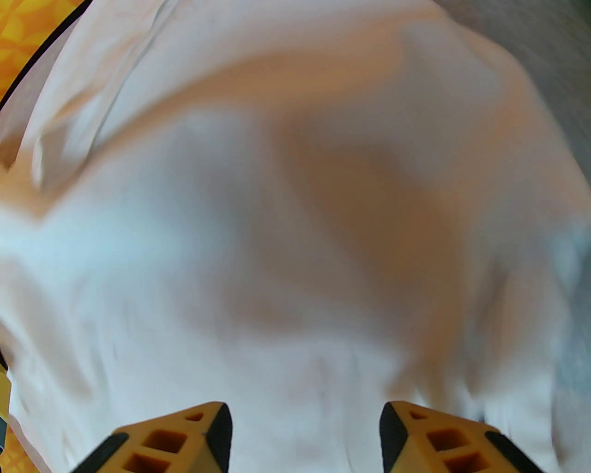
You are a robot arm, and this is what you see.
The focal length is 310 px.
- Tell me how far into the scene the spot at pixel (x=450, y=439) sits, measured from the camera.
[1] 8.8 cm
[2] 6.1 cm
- 2
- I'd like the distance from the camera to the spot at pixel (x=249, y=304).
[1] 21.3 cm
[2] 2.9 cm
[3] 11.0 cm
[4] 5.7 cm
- 3
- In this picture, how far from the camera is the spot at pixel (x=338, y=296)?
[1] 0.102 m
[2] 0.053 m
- 1
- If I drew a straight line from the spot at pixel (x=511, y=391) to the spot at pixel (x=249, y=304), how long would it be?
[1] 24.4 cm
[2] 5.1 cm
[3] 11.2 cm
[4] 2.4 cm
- 3
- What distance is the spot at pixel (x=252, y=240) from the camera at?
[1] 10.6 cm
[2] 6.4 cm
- 1
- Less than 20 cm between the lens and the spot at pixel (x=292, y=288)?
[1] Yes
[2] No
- 1
